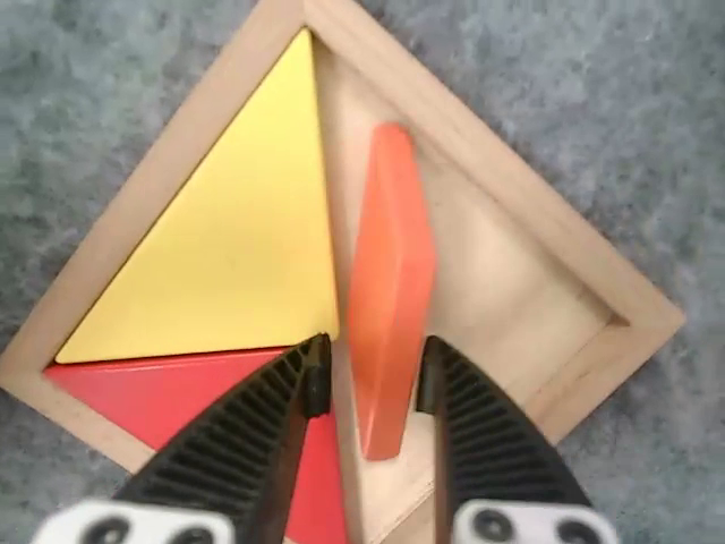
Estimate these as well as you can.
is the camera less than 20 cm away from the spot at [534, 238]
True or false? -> True
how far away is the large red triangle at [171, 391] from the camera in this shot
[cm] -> ~13 cm
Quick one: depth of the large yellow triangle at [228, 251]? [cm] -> ~12 cm
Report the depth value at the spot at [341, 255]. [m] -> ~0.13 m
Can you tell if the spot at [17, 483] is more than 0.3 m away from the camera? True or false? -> False
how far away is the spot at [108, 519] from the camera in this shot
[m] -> ~0.07 m
